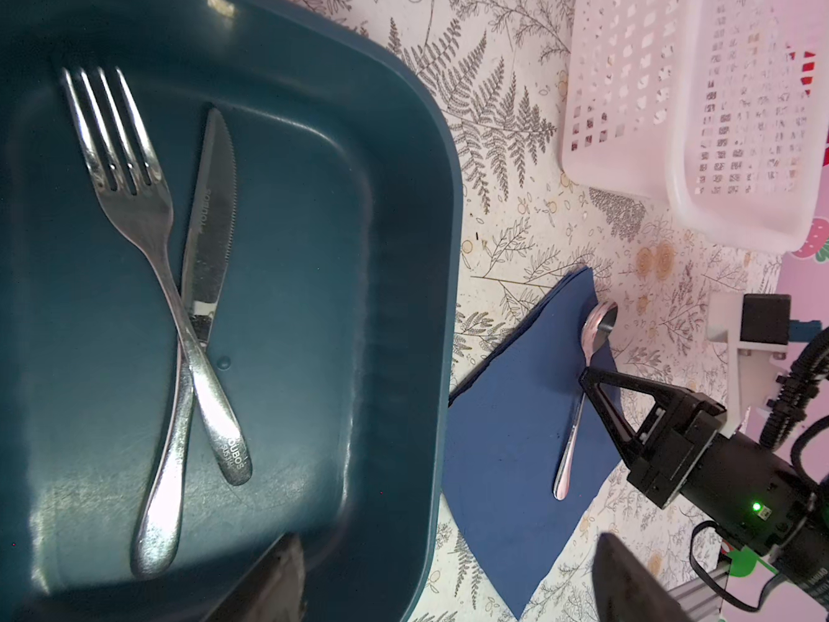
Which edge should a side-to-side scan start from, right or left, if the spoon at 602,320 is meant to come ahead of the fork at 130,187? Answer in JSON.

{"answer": "right"}

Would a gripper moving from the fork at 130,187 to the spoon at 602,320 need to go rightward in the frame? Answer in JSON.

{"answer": "yes"}

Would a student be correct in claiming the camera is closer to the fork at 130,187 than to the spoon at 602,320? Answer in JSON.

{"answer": "yes"}

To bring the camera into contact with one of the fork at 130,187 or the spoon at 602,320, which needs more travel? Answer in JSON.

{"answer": "the spoon"}

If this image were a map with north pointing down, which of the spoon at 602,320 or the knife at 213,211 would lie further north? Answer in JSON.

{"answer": "the spoon"}

